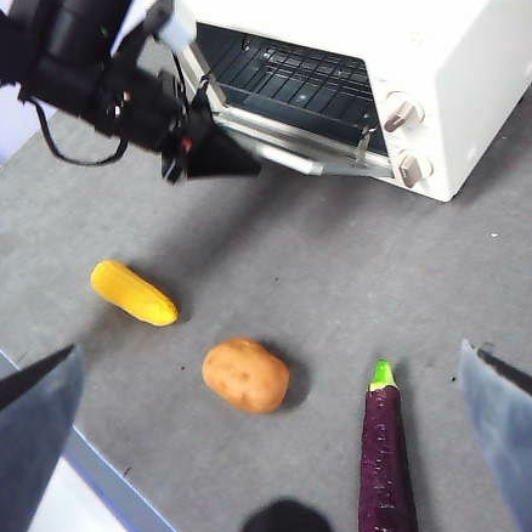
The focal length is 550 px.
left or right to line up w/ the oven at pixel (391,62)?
Right, that's it.
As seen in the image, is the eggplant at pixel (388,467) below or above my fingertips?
The eggplant at pixel (388,467) appears below the fingertips in the image.
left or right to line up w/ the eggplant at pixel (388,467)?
Right, that's it.
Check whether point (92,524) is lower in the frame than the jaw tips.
Yes.
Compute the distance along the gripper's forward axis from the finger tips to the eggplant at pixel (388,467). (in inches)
I'd say 9.3 in.
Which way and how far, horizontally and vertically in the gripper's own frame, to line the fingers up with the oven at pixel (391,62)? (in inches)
It's 3.6 in right and 2.2 in up.
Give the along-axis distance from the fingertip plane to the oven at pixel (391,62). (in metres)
About 0.353 m, forward only.
